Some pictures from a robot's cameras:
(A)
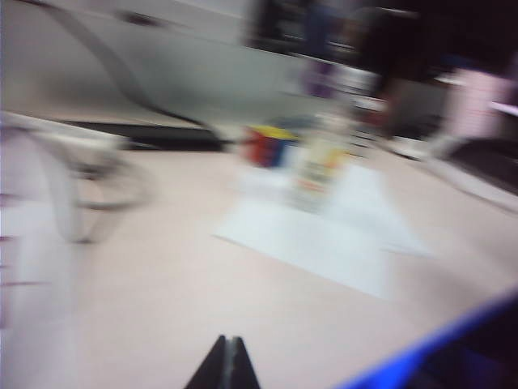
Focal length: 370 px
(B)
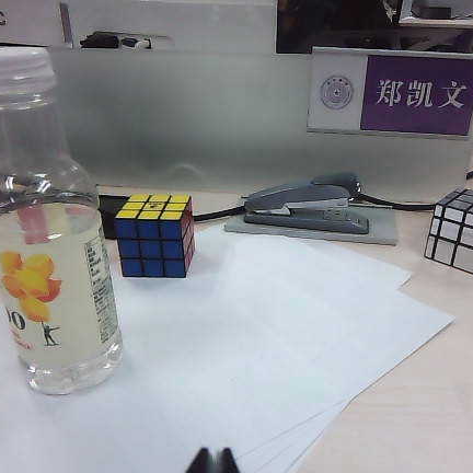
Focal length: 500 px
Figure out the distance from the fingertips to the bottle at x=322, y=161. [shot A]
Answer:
16.6 in.
